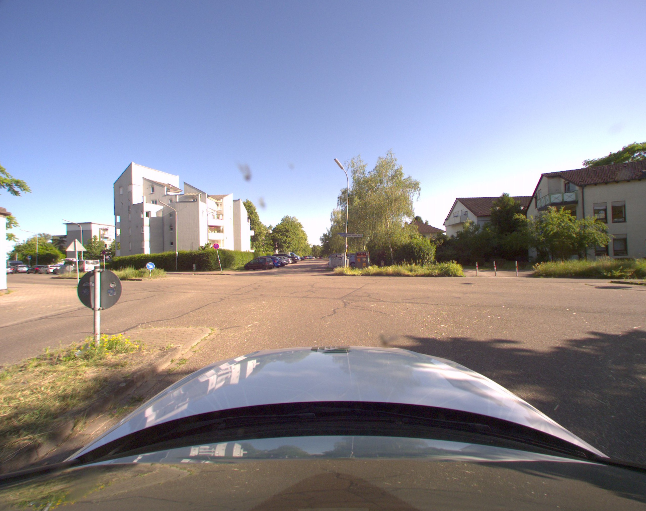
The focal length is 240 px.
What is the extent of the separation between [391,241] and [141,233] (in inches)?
1767

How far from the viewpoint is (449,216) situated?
45.1 meters

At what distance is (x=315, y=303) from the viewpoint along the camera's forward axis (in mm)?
7743

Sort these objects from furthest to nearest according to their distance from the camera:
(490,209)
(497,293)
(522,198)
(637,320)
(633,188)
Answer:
1. (522,198)
2. (490,209)
3. (633,188)
4. (497,293)
5. (637,320)

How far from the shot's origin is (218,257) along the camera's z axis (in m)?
31.4

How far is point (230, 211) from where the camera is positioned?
55.2 m

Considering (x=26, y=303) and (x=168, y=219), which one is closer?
(x=26, y=303)

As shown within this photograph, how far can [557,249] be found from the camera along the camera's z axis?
19971 millimetres

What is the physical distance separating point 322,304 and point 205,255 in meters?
27.1

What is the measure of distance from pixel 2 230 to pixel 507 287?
2324 centimetres

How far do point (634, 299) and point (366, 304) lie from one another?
25.6 ft

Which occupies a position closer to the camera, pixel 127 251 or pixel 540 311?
pixel 540 311

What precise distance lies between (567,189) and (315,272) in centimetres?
2611

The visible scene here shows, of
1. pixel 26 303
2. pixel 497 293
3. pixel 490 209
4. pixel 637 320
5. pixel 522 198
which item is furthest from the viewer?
pixel 522 198

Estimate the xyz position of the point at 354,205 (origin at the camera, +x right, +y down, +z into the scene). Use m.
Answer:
(3.02, -5.33, 26.87)

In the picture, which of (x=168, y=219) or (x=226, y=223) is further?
(x=226, y=223)

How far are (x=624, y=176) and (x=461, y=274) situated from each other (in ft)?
61.3

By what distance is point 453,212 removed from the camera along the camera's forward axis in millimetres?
43725

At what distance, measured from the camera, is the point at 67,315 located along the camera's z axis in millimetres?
7517

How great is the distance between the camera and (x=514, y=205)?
32872 millimetres

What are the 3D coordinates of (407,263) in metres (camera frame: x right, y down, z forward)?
(7.66, 0.89, 23.20)

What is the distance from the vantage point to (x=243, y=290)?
11544 millimetres

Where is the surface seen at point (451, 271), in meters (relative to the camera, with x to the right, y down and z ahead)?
(8.55, 1.20, 16.67)
